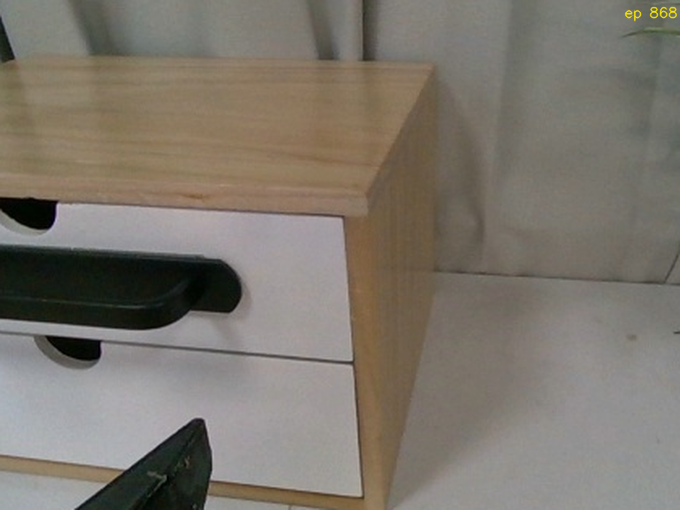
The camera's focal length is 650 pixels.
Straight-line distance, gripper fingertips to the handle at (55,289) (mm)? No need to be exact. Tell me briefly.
approx 266 mm

